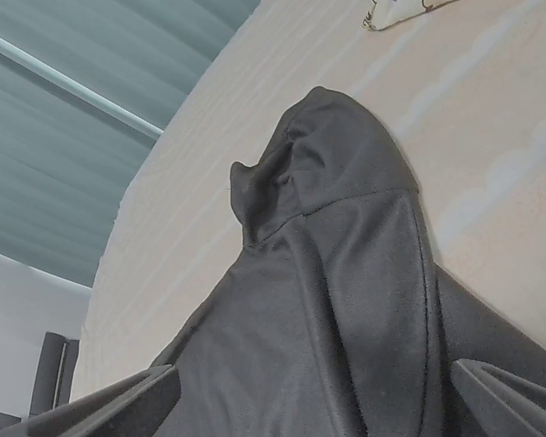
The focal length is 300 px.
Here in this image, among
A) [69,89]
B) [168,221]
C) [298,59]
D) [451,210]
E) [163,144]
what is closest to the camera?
[451,210]

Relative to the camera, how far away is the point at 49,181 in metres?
1.62

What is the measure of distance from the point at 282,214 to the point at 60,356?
95.88 inches

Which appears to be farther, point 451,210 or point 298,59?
point 298,59

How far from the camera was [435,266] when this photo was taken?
0.12 m

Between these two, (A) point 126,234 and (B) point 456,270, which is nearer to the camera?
(B) point 456,270

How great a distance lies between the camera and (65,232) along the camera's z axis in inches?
74.59

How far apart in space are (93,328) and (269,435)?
2.656ft

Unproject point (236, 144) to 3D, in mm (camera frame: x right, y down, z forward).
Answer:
(-50, -99, 398)

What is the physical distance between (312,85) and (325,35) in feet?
0.32

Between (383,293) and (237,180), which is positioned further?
(237,180)

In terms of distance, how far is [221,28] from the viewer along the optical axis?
1244 millimetres

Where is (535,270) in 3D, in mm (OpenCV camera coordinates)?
(100, 20, 88)

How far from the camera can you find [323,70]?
293mm

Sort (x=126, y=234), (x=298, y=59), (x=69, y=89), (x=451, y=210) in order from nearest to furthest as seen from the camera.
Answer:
1. (x=451, y=210)
2. (x=298, y=59)
3. (x=126, y=234)
4. (x=69, y=89)

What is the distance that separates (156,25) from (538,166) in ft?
5.02

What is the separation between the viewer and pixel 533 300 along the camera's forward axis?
8.5cm

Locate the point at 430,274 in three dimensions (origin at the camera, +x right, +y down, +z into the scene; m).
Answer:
(0.068, 0.025, 0.117)

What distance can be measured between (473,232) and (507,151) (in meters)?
0.04

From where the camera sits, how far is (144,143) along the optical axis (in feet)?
5.18

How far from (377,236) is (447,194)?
1.64 inches

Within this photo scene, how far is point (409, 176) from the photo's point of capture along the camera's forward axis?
14.6 cm

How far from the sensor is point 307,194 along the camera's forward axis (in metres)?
0.20
